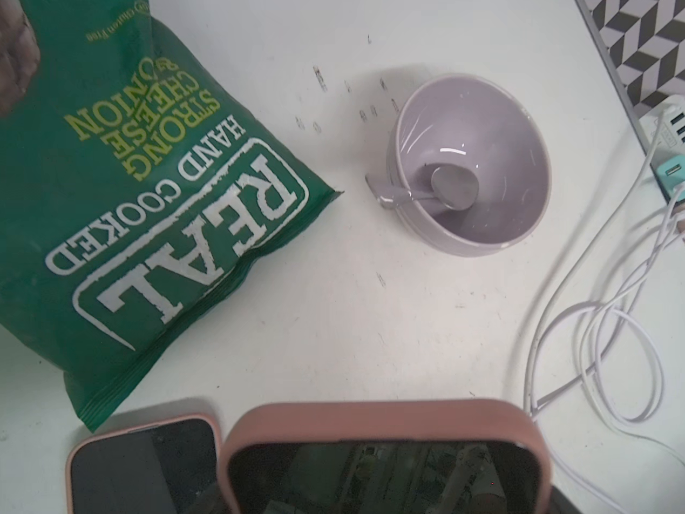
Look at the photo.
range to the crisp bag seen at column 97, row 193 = 17.7 cm
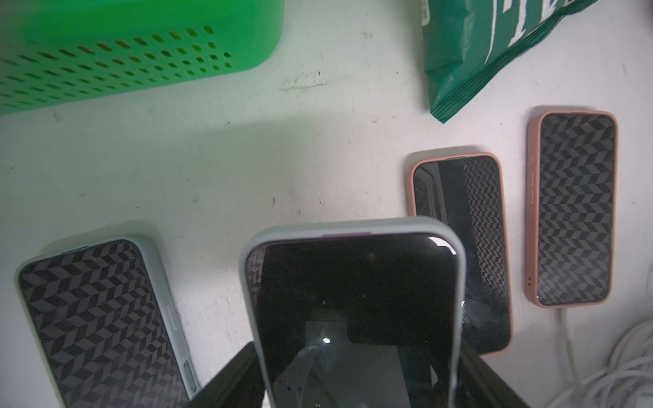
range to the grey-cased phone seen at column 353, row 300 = 7.3 cm
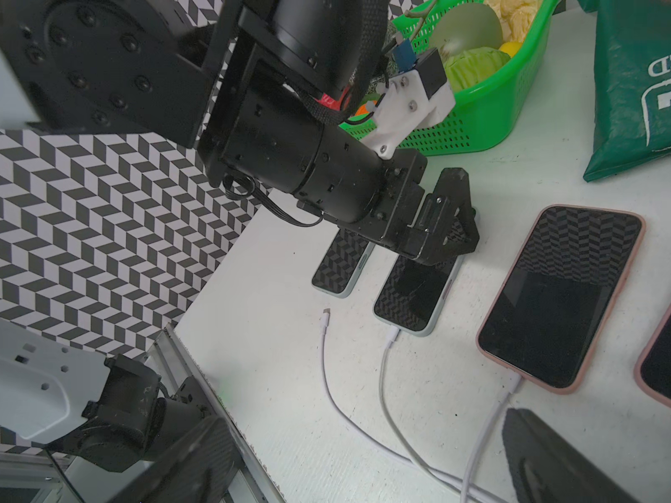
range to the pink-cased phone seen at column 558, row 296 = 21.9 cm
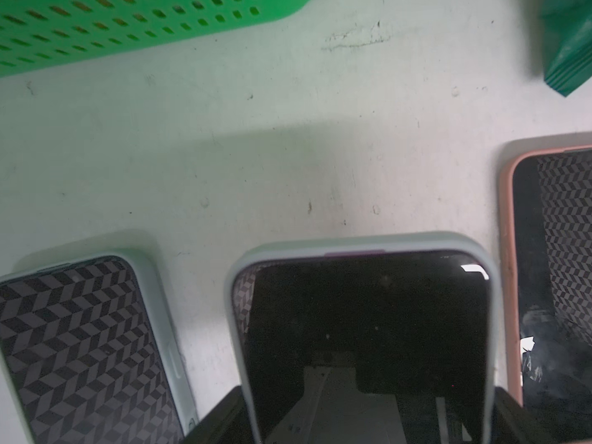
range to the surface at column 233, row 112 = 15.0 cm
